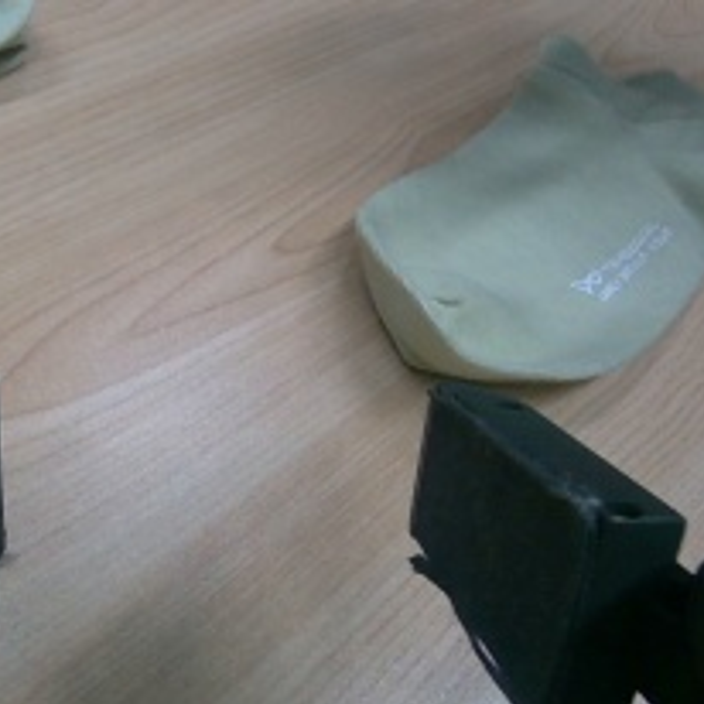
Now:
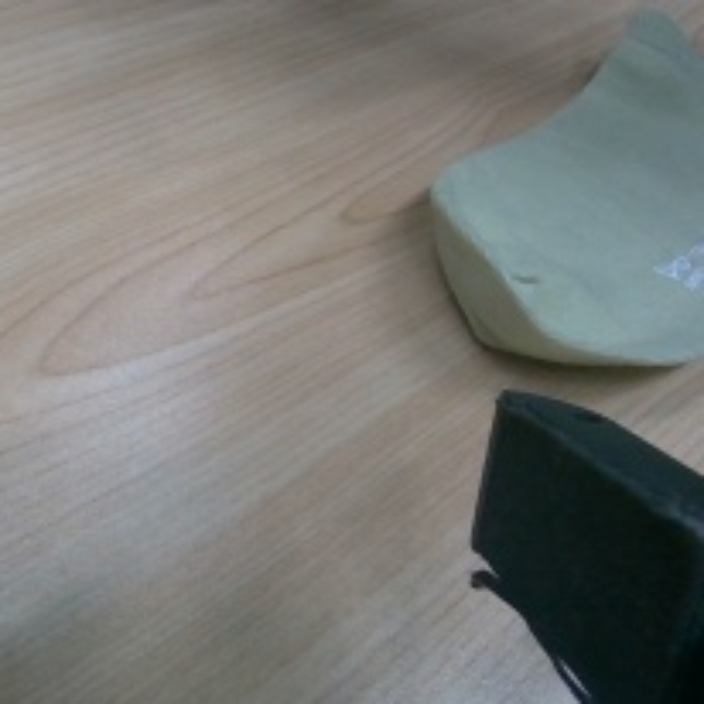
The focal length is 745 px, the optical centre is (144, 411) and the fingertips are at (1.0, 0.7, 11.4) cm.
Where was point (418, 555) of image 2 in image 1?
[353, 575]
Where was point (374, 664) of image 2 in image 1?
[313, 683]
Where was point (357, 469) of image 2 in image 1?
[294, 495]
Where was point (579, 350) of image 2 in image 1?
[499, 368]
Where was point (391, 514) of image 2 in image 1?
[327, 537]
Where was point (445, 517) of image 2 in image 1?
[378, 536]
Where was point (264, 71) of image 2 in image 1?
[198, 107]
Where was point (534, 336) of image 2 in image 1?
[456, 357]
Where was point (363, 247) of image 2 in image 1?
[296, 277]
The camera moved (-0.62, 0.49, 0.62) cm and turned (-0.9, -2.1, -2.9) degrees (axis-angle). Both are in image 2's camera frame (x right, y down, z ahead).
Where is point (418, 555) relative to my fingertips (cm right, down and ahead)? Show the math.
Same point in image 1: (353, 575)
Lens distortion: small
Corrected for the turn = (353, 575) rotated by (0.9, 2.1, 2.9) degrees = (374, 576)
Parallax in x = 374 - 418 = -44 px
Pixels from centre = 374 - 144 = 230 px
Depth = (focal length * move right - pixels from centre * move ahead) / parallax = (745 * (-0.62) - 230 * 0.62) / (-44) = (-461.9 - 142.6) / (-44) = -604.5 / (-44) = 13.7 cm
Right of the camera = (x - centre x) * depth / focal length = (418 - 144) * 13.7 / 745 = 5.0 cm
Down from the camera = (y - centre y) * depth / focal length = (555 - 411) * 13.7 / 745 = 2.6 cm
Offset = (right, down, depth) - fingertips = (5.0, 2.6, 13.7) - (1.0, 0.7, 11.4) = (4.0, 1.9, 2.3) cm
Between the fingers? no
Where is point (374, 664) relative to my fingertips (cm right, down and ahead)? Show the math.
Same point in image 1: (313, 683)
Lens distortion: small
Corrected for the turn = (313, 683) rotated by (0.9, 2.1, 2.9) degrees = (327, 681)
Parallax in x = 327 - 374 = -47 px
Pixels from centre = 327 - 144 = 183 px
Depth = (focal length * move right - pixels from centre * move ahead) / parallax = (745 * (-0.62) - 183 * 0.62) / (-47) = (-461.9 - 113.46) / (-47) = -575.36 / (-47) = 12.2 cm
Right of the camera = (x - centre x) * depth / focal length = (374 - 144) * 12.2 / 745 = 3.8 cm
Down from the camera = (y - centre y) * depth / focal length = (664 - 411) * 12.2 / 745 = 4.1 cm
Offset = (right, down, depth) - fingertips = (3.8, 4.1, 12.2) - (1.0, 0.7, 11.4) = (2.8, 3.4, 0.8) cm
Between the fingers? no
